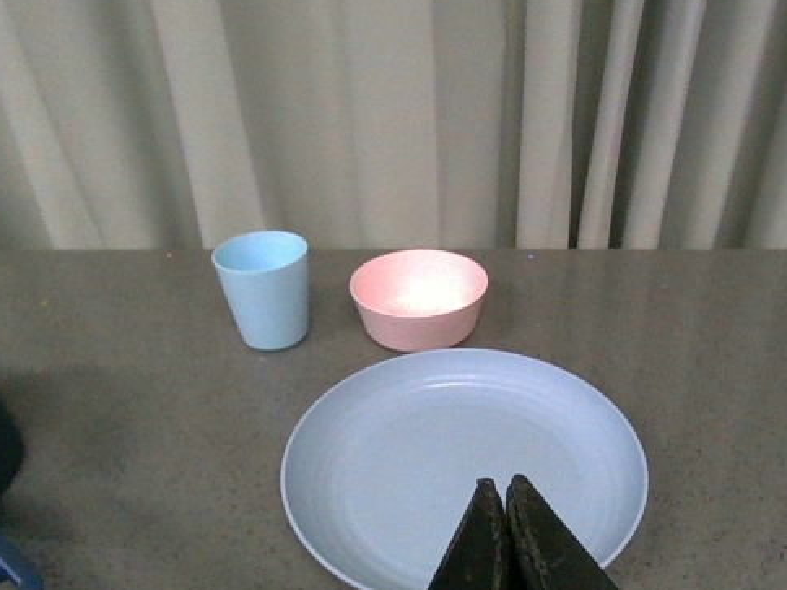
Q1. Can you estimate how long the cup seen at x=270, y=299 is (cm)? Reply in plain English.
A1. Tip to tip, the cup seen at x=270, y=299 measures about 10.5cm.

